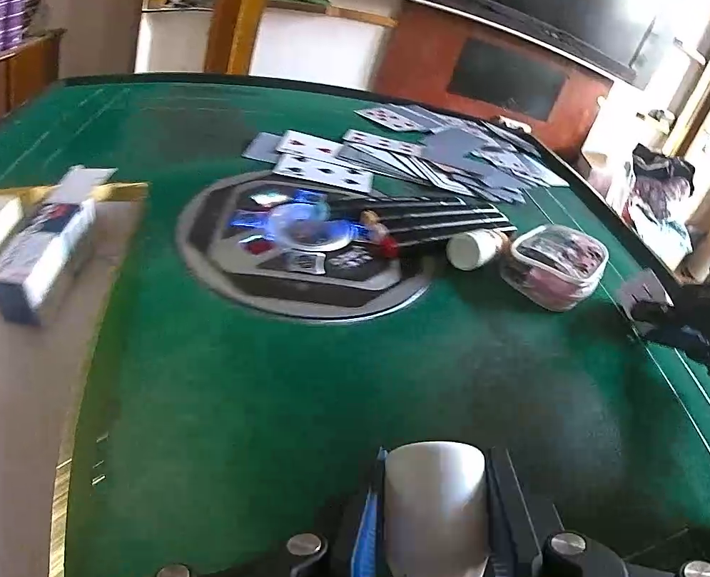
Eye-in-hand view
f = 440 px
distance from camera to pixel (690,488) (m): 0.20
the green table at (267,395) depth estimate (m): 0.21
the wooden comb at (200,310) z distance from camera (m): not in view
